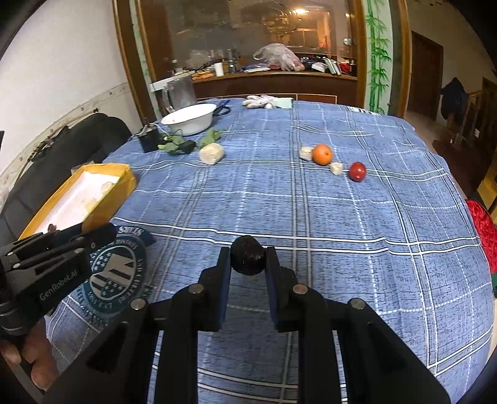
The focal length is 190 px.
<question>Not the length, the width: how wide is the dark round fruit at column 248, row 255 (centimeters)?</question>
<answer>Approx. 2.1 centimeters</answer>
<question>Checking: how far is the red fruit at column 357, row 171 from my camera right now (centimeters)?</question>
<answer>Approx. 25.2 centimeters</answer>
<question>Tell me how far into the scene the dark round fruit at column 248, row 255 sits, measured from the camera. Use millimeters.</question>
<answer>Approx. 111 millimeters</answer>
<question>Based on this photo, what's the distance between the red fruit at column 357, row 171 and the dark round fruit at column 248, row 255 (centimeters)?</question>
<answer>Approx. 23.4 centimeters</answer>
